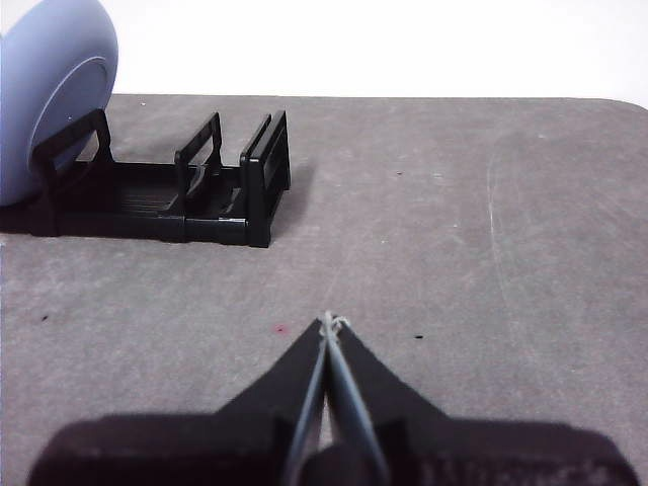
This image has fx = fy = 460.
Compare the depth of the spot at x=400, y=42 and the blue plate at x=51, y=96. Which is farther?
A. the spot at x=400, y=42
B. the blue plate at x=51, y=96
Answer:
A. the spot at x=400, y=42
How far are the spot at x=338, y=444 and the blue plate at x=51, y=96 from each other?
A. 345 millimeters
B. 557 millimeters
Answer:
A. 345 millimeters
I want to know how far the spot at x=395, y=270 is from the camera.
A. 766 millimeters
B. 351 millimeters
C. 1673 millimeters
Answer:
B. 351 millimeters
